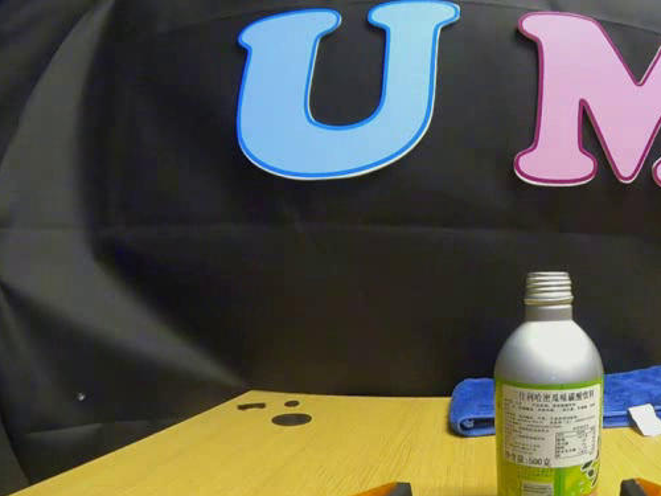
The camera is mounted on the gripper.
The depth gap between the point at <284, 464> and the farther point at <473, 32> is 4.5in.
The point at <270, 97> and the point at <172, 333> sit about 15.8in from each other.
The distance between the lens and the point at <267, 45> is 22.2in.
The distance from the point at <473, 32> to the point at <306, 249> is 15.3in.
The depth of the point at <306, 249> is 21.8in.
